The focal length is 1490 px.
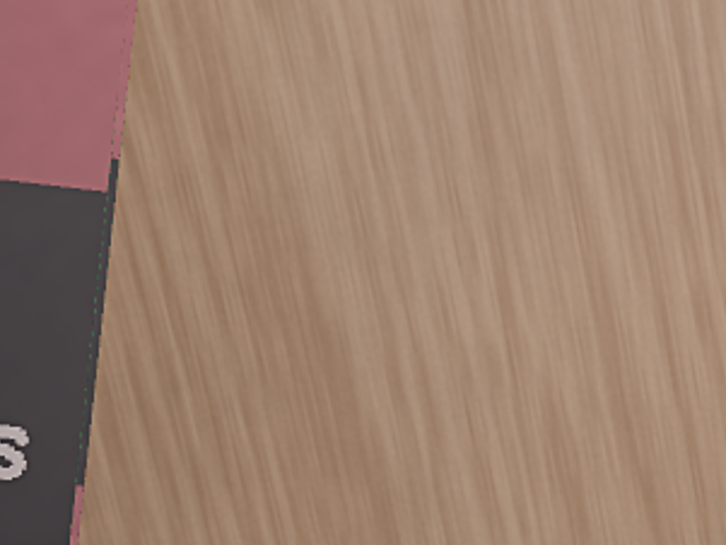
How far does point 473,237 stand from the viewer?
0.168 meters

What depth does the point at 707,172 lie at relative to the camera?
0.169 meters

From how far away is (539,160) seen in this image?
16.7 centimetres

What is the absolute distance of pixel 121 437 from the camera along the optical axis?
0.169 meters

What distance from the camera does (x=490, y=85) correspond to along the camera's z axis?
6.46 inches

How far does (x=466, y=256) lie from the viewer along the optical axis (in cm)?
16.8

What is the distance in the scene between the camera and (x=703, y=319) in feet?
0.567

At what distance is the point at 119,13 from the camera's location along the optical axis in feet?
0.453

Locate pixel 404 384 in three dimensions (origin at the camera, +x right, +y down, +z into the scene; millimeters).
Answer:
(5, 13, 171)

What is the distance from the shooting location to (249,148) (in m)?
0.163
